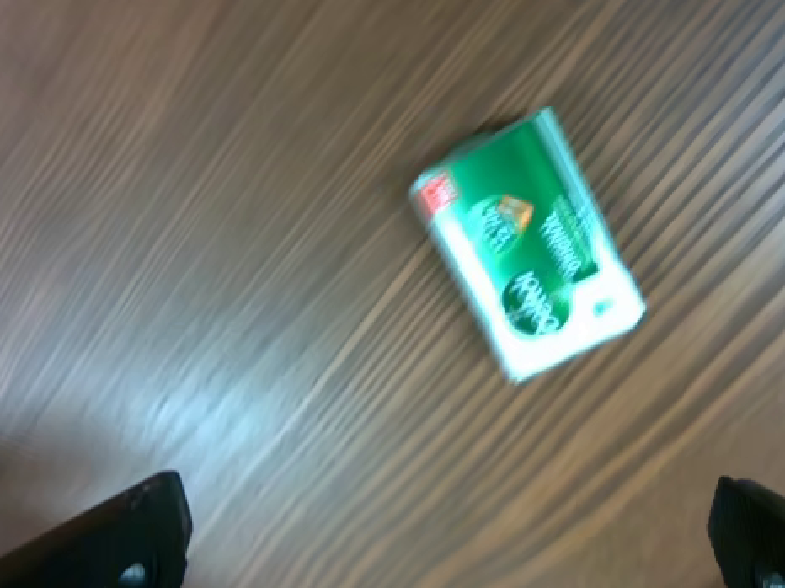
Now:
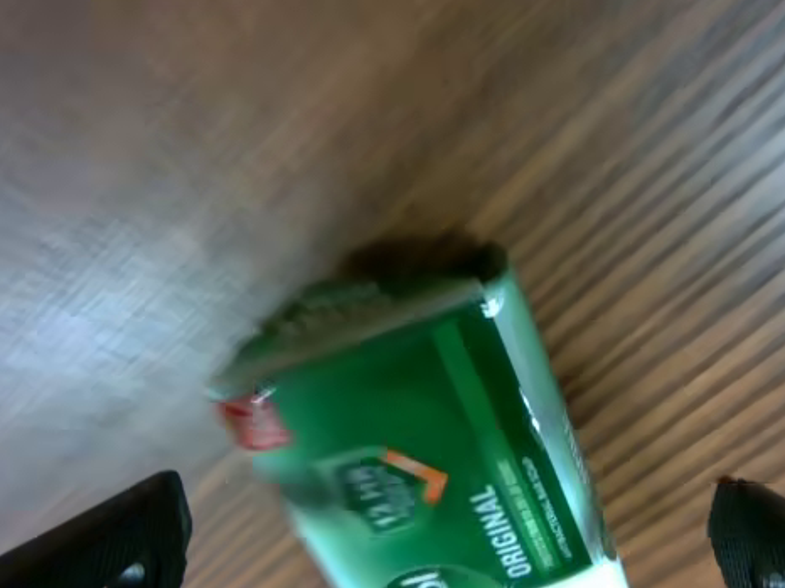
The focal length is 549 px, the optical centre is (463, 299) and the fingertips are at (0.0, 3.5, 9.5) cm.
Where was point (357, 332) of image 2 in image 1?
[487, 139]
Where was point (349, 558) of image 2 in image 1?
[487, 269]
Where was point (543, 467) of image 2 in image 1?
[578, 201]
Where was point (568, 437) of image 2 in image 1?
[591, 195]
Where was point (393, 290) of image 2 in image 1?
[498, 129]
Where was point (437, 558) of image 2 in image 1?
[531, 261]
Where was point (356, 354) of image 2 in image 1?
[487, 147]
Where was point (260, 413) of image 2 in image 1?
[439, 189]
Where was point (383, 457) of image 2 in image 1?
[502, 199]
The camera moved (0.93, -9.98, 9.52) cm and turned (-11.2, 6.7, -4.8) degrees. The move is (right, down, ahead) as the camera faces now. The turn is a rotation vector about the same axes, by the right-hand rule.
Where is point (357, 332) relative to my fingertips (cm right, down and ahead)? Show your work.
In image 1: (487, 139)
Lens distortion: small
Corrected for the turn = (487, 139) rotated by (11.2, -6.7, 4.8) degrees = (441, 14)
Disparity in y = 14 - 332 = -318 px
Pixels from centre = 14 - 299 = -285 px
Depth = (focal length · move down - pixels from centre · move ahead) / disparity = (549 · (-9.98) - (-285) · 9.52) / (-318) = (-5479.02 - (-2713.2)) / (-318) = -2765.82 / (-318) = 8.7 cm
Right of the camera = (x - centre x) · depth / focal length = (357 - 463) · 8.7 / 549 = -1.7 cm
Down from the camera = (y - centre y) · depth / focal length = (332 - 299) · 8.7 / 549 = 0.5 cm
From the fingertips = (right, down, depth) - fingertips = (-1.7, 0.5, 8.7) - (0.0, 3.5, 9.5) = (-1.7, -3.0, -0.8) cm
Between the fingers? no
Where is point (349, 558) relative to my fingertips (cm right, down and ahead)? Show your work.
In image 1: (487, 269)
Lens distortion: small
Corrected for the turn = (487, 269) rotated by (11.2, -6.7, 4.8) degrees = (429, 158)
Disparity in y = 158 - 558 = -400 px
Pixels from centre = 158 - 299 = -141 px
Depth = (focal length · move down - pixels from centre · move ahead) / disparity = (549 · (-9.98) - (-141) · 9.52) / (-400) = (-5479.02 - (-1342.32)) / (-400) = -4136.7 / (-400) = 10.3 cm
Right of the camera = (x - centre x) · depth / focal length = (349 - 463) · 10.3 / 549 = -2.1 cm
Down from the camera = (y - centre y) · depth / focal length = (558 - 299) · 10.3 / 549 = 4.9 cm
From the fingertips = (right, down, depth) - fingertips = (-2.1, 4.9, 10.3) - (0.0, 3.5, 9.5) = (-2.1, 1.4, 0.8) cm
Between the fingers? maybe
